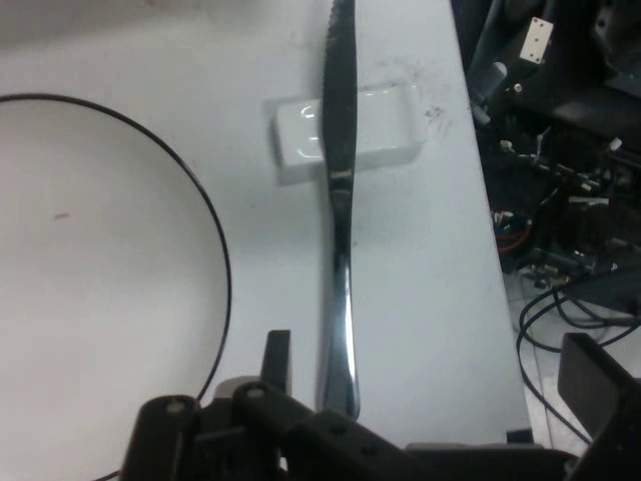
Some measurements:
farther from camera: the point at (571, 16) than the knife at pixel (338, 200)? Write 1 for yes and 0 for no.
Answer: 1
